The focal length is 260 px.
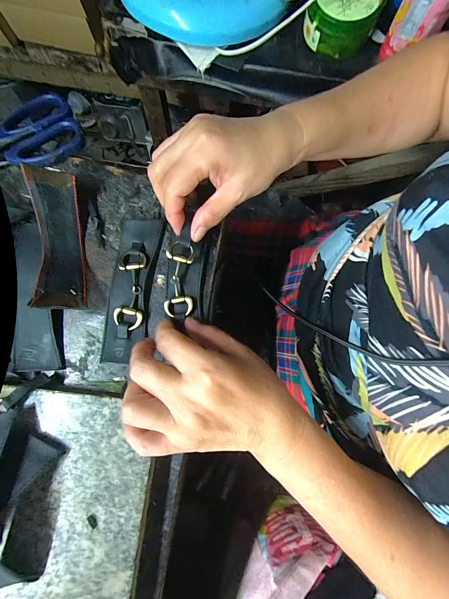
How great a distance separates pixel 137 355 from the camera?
0.190 m

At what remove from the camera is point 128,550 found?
196mm

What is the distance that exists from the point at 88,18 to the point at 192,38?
13.42 inches

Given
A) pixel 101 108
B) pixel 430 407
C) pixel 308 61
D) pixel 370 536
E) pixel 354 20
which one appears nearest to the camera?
pixel 430 407

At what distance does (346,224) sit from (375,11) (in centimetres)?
32.2

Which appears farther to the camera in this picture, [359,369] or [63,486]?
[359,369]

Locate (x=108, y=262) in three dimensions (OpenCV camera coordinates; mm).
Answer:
(-112, -36, 255)

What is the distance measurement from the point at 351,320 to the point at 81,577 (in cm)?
29.4

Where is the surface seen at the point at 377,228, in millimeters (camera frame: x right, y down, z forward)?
(159, -74, 275)

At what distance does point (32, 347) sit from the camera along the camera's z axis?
0.235m

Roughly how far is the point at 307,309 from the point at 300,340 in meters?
0.035

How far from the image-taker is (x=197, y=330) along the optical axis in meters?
0.222

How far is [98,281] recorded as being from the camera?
25.3cm

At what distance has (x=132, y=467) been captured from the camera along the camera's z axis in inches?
8.12

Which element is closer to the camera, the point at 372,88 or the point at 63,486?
the point at 63,486

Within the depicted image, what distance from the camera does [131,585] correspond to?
0.628ft

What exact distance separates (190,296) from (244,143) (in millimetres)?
131

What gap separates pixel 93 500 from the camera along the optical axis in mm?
202

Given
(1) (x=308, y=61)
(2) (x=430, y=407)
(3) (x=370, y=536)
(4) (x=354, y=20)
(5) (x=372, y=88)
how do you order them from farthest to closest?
1. (1) (x=308, y=61)
2. (4) (x=354, y=20)
3. (5) (x=372, y=88)
4. (3) (x=370, y=536)
5. (2) (x=430, y=407)

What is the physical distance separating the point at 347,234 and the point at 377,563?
28.4 cm

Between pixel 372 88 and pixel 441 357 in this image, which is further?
pixel 372 88

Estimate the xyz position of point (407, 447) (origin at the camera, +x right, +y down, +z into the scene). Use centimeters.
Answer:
(12.1, 9.8, 17.5)

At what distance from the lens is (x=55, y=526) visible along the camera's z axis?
0.198 meters
